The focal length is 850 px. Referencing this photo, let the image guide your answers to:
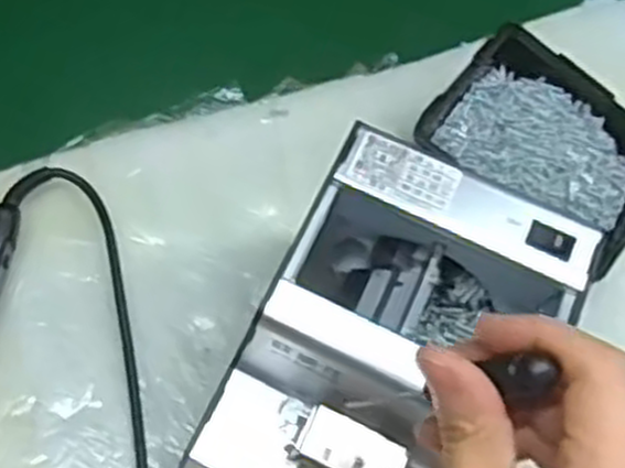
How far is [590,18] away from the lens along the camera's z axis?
0.713m

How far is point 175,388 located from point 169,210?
0.390 ft

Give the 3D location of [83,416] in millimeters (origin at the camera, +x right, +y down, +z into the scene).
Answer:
(-135, 107, 480)

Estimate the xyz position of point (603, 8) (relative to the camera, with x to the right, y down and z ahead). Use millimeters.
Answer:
(206, -171, 722)

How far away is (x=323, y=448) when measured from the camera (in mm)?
411

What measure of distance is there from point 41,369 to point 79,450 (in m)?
0.053

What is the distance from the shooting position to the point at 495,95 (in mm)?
588

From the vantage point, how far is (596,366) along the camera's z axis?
27.9 centimetres

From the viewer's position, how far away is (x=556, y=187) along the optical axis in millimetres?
570

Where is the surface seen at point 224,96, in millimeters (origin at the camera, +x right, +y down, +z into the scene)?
(-66, -98, 606)

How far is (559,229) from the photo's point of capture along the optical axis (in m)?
0.435

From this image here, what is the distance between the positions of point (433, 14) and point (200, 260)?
0.424 meters

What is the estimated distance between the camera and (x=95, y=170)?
541 mm

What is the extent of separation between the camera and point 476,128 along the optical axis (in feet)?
1.886

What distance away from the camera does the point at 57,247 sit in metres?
0.516
